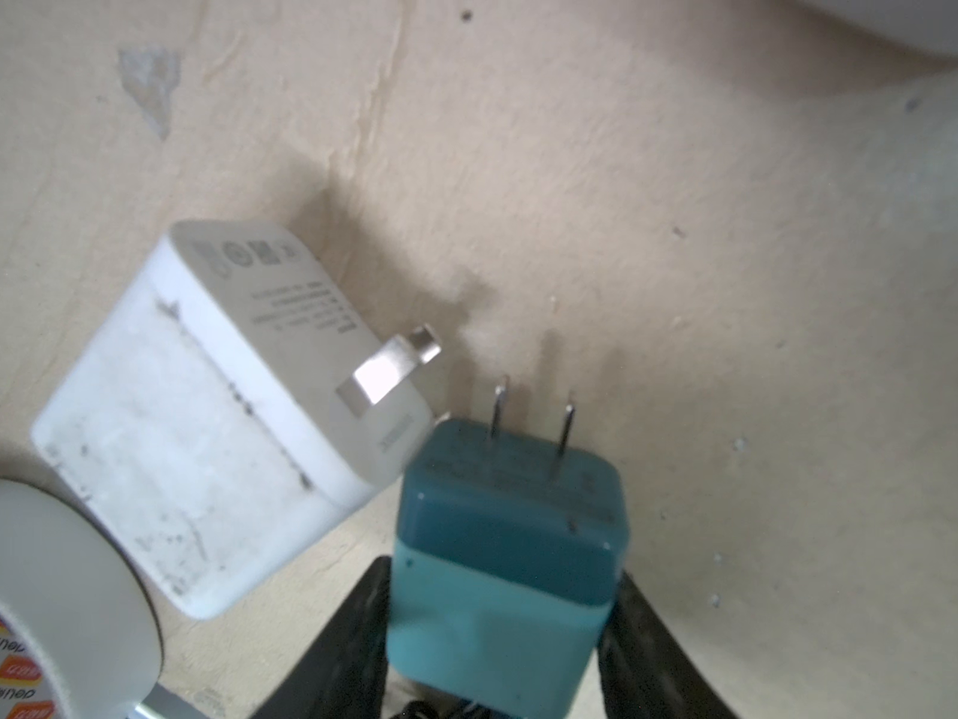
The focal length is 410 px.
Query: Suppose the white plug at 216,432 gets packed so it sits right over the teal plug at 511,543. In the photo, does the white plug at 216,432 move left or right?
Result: right
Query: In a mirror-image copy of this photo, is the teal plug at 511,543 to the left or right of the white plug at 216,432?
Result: left
